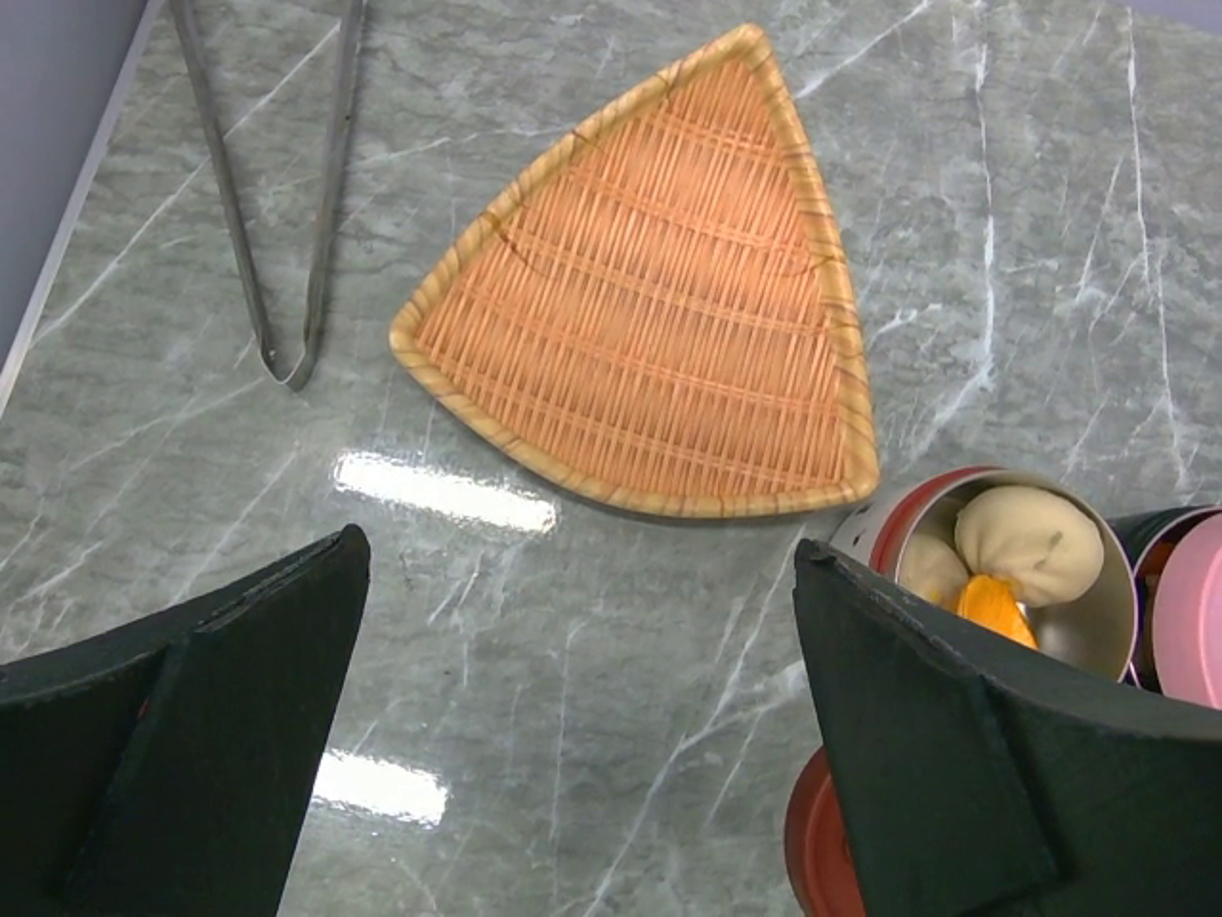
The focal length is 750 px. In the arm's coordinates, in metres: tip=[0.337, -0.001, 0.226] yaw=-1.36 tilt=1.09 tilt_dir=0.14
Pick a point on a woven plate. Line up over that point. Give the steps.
Woven plate: at (638, 323)
Spot straight below the gripper: (532, 587)
Error right in the picture ≈ 0.047 m
Error up in the picture ≈ 0.131 m
Picture right, in the arm's axes = (cos(yaw), sin(yaw)) = (cos(-1.36), sin(-1.36)) = (0.209, -0.978)
Picture up, in the arm's axes = (-sin(yaw), cos(yaw)) = (0.978, 0.209)
Move = error right * picture right + error up * picture up = 0.047 * (0.209, -0.978) + 0.131 * (0.978, 0.209) = (0.138, -0.019) m
Target = tip + move = (0.337, -0.001) + (0.138, -0.019) = (0.475, -0.020) m
Distance to move = sqrt(0.138^2 + (-0.019)^2) = 0.139 m
Lined up already (within 0.02 m)? 0.139 >= 0.02, so no
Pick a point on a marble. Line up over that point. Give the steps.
Marble: at (575, 730)
Spot straight below the gripper: (532, 587)
Error right in the picture ≈ 0.023 m
Error up in the picture ≈ -0.066 m
Picture right, in the arm's axes = (cos(yaw), sin(yaw)) = (cos(-1.36), sin(-1.36)) = (0.209, -0.978)
Picture up, in the arm's axes = (-sin(yaw), cos(yaw)) = (0.978, 0.209)
Move = error right * picture right + error up * picture up = 0.023 * (0.209, -0.978) + (-0.066) * (0.978, 0.209) = (-0.060, -0.036) m
Target = tip + move = (0.337, -0.001) + (-0.060, -0.036) = (0.277, -0.037) m
Distance to move = sqrt((-0.060)^2 + (-0.036)^2) = 0.070 m
Lined up already (within 0.02 m)? 0.070 >= 0.02, so no
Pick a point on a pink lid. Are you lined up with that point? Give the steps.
Pink lid: at (1190, 583)
Spot straight below the gripper: (532, 587)
Error right in the picture ≈ 0.266 m
Error up in the picture ≈ 0.004 m
Picture right, in the arm's axes = (cos(yaw), sin(yaw)) = (cos(-1.36), sin(-1.36)) = (0.209, -0.978)
Picture up, in the arm's axes = (-sin(yaw), cos(yaw)) = (0.978, 0.209)
Move = error right * picture right + error up * picture up = 0.266 * (0.209, -0.978) + 0.004 * (0.978, 0.209) = (0.060, -0.259) m
Target = tip + move = (0.337, -0.001) + (0.060, -0.259) = (0.397, -0.260) m
Distance to move = sqrt(0.060^2 + (-0.259)^2) = 0.266 m
Lined up (within 0.02 m)? 0.266 >= 0.02, so no
